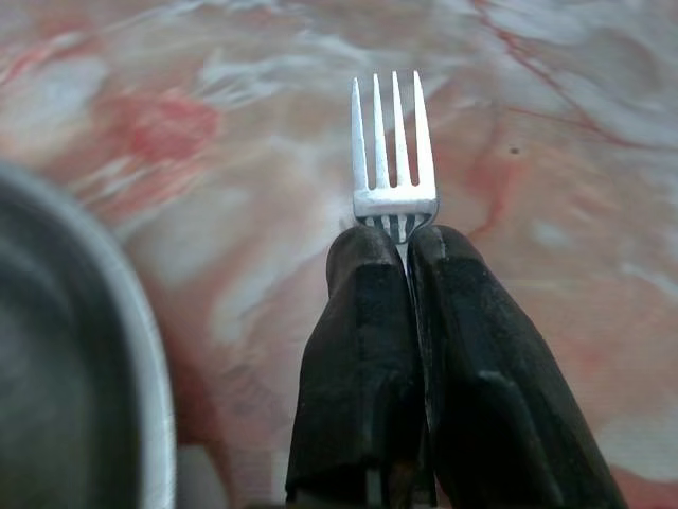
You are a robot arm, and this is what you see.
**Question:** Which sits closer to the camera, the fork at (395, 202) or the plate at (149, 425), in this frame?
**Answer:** The plate.

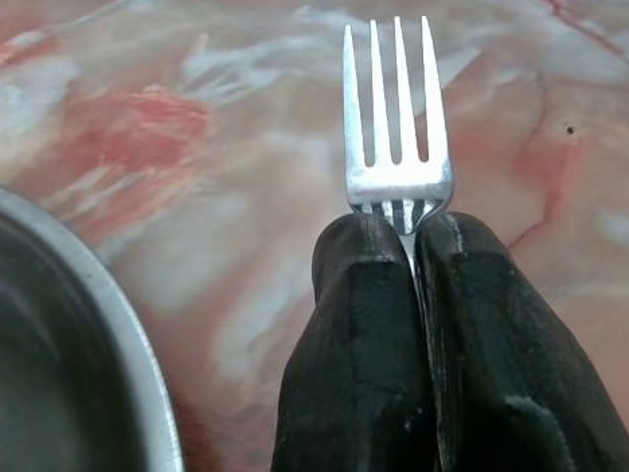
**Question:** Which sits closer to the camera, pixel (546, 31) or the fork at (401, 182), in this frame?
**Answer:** The fork at (401, 182).

